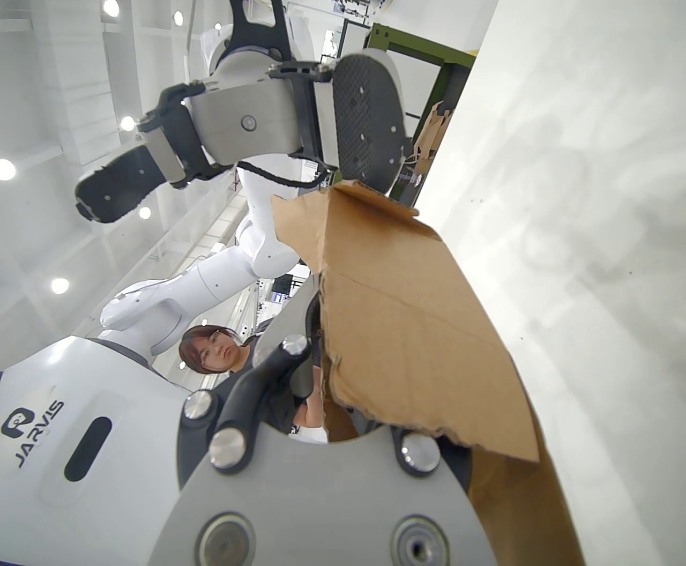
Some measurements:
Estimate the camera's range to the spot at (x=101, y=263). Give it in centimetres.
The depth is 395.8 centimetres.

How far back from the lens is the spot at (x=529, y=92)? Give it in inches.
11.2 inches.

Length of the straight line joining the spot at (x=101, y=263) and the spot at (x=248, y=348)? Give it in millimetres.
Somewhere around 4561 millimetres.

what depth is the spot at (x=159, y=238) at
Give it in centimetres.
That's 505.8 centimetres.

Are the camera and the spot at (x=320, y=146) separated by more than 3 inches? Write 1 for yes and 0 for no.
1

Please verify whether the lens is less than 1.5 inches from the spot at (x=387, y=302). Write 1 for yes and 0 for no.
0

